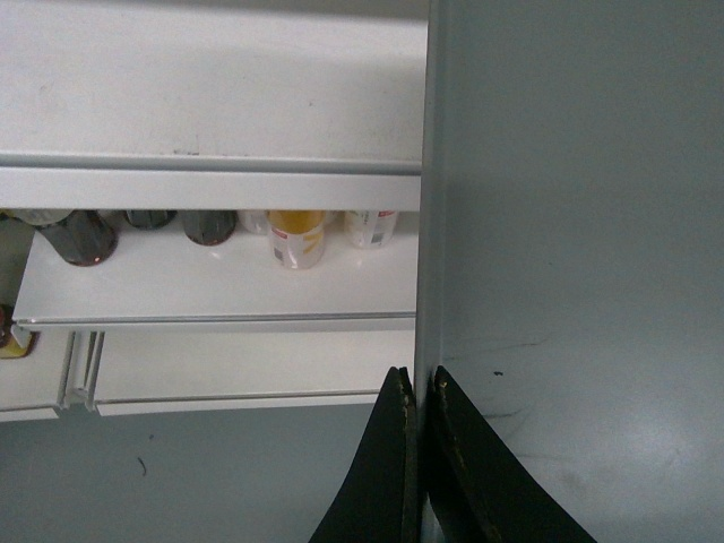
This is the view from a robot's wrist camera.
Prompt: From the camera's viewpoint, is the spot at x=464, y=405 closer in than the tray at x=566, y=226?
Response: Yes.

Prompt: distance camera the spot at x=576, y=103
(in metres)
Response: About 0.133 metres.

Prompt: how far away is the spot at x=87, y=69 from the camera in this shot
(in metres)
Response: About 0.298 metres.

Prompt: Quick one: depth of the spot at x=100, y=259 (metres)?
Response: About 0.548 metres.

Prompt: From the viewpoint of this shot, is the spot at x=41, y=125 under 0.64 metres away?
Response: Yes.

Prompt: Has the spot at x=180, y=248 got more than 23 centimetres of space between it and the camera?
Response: Yes.

